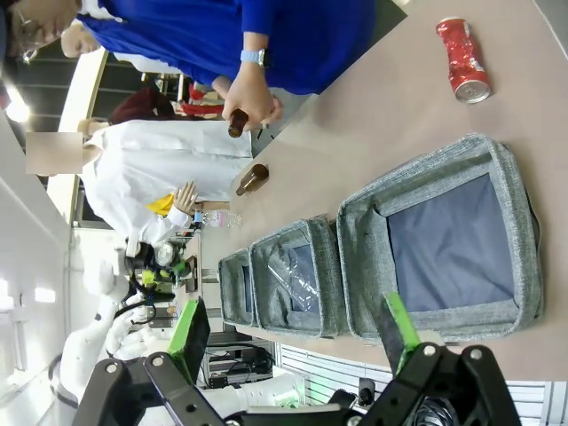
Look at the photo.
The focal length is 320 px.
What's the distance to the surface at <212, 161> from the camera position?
1.267 m
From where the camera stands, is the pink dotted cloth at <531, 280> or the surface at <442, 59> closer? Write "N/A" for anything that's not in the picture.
N/A
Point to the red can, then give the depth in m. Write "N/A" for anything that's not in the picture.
<462, 59>, 0.350 m
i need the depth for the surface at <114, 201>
1.153 m
